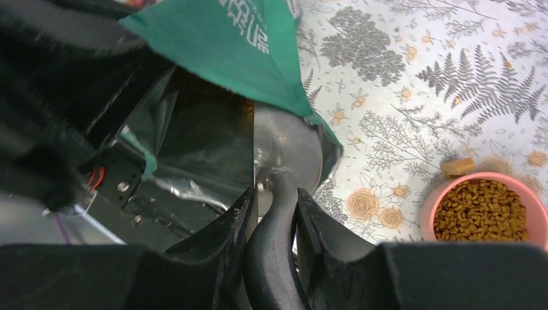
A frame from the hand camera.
[request] The point at (439, 221): less than 72 centimetres from camera? Reply YES or NO.
[reply] YES
[request] Looking from the camera, how much further away is the point at (430, 112) than the point at (105, 11)? Say it as you would aloud.
[reply] Twenty-eight centimetres
[request] depth from camera for the point at (225, 14)
Say it as you would aloud.
[reply] Fifteen centimetres
[request] If you measured straight from the point at (439, 221) to the point at (261, 75) with a ruler, what would you get? Say it as you would aloud.
[reply] Thirty centimetres
[request] What's the z-distance of the point at (261, 75) from the camera? Say it as you would aloud.
[reply] Sixteen centimetres
